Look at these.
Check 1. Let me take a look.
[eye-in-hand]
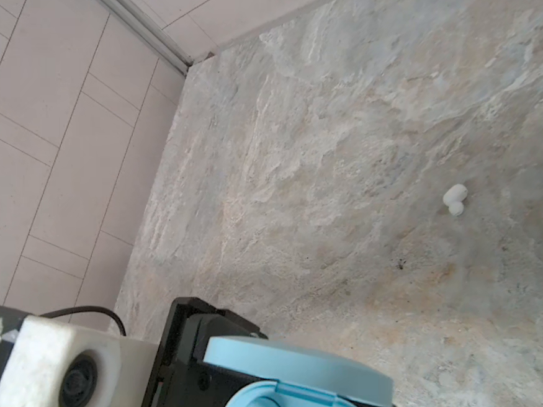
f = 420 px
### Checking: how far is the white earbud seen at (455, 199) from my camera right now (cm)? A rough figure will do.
43 cm

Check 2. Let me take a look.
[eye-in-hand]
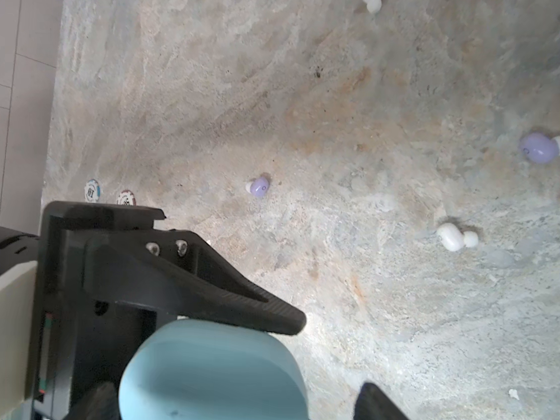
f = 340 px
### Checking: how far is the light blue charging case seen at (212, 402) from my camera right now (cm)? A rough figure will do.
10 cm

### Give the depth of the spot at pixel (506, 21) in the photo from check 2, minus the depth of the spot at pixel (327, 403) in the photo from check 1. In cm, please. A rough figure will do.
15 cm

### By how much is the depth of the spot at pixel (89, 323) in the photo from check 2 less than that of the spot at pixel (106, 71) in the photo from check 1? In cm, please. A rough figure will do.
72 cm

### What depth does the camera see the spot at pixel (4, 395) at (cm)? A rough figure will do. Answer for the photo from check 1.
11 cm

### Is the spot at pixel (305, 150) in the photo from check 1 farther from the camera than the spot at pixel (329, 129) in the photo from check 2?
yes

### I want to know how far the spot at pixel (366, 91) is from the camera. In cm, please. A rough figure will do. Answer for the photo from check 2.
33 cm

